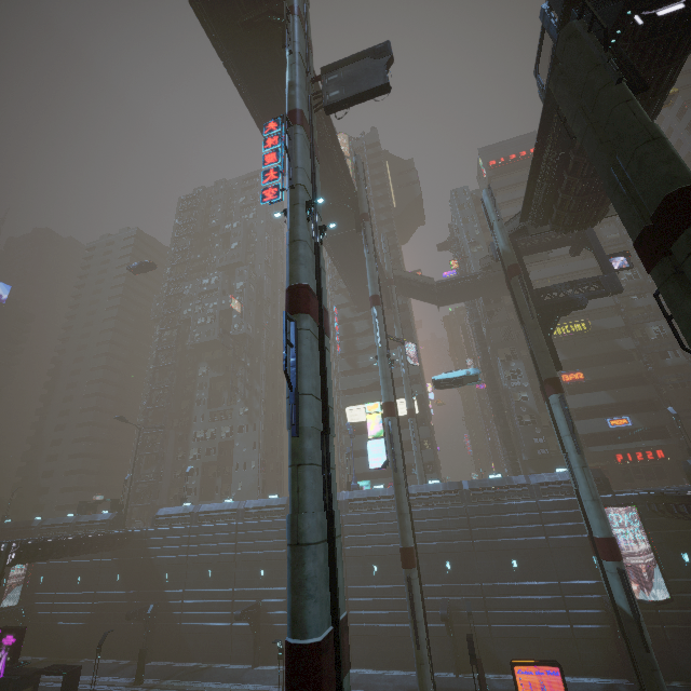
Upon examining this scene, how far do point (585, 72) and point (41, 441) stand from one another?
9586cm

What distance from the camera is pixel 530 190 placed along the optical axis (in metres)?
21.9

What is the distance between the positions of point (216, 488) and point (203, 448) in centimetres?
692

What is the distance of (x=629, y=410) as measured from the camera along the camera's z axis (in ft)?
129

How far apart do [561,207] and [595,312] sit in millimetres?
29833

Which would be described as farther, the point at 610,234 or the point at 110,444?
the point at 110,444

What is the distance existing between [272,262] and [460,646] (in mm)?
71146

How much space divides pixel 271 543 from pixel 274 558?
1.41 m

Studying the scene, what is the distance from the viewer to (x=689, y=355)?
131 ft

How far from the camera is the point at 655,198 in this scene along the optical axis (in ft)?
29.8

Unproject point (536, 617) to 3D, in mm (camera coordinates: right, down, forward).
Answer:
(15133, 21564, 27438)

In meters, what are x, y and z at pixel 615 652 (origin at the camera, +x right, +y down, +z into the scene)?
(20.00, 22.71, 25.55)

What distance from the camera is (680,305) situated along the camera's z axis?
8953 mm

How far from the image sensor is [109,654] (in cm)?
3634

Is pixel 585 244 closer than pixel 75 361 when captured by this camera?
Yes

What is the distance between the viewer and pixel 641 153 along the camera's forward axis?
367 inches

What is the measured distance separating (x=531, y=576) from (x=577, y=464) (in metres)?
15.1

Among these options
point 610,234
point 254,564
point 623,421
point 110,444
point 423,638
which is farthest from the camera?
point 110,444

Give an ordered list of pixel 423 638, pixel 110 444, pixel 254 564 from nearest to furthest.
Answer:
pixel 423 638
pixel 254 564
pixel 110 444

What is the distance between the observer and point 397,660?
2912 cm

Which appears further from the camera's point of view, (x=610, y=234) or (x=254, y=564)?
(x=610, y=234)

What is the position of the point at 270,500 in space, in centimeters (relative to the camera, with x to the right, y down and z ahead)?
(-831, 1715, 3825)

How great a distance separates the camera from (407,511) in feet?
71.4
